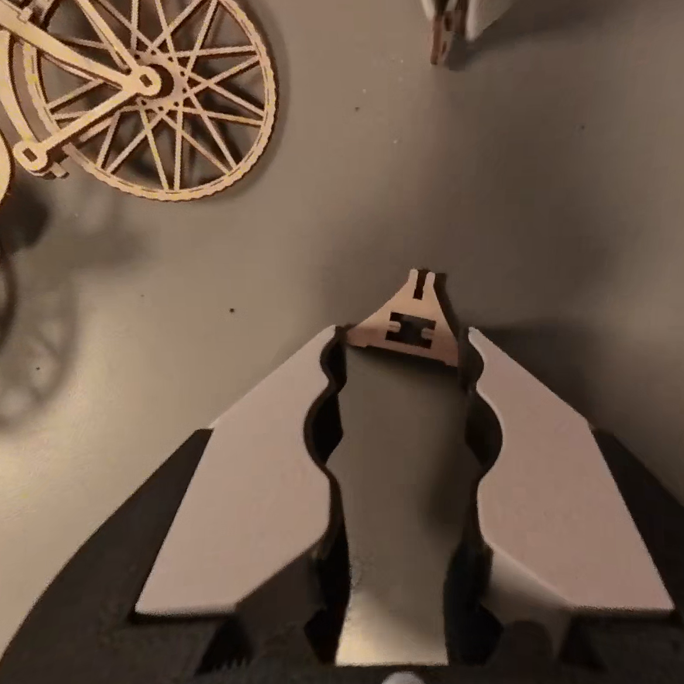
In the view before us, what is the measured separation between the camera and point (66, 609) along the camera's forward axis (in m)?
0.066

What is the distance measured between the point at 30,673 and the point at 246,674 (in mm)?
27

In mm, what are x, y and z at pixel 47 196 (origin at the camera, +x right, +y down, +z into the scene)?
(-92, -45, 171)

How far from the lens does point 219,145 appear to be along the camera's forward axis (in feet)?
0.515

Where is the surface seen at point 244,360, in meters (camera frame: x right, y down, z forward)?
(-0.030, 0.007, 0.161)

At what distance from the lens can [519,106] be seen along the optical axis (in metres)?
0.150

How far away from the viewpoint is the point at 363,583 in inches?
6.06

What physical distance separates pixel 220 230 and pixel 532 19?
0.390 ft

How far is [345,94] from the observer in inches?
6.22

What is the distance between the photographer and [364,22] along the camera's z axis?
15.8 cm

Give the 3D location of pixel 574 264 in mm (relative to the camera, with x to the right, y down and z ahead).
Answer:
(76, -25, 146)

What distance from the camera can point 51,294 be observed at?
0.170 metres

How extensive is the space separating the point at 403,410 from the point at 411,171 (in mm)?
77

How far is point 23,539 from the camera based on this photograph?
0.170 metres

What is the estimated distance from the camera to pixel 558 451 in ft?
0.271

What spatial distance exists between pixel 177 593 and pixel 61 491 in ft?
0.412

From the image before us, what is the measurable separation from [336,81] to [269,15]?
0.029m
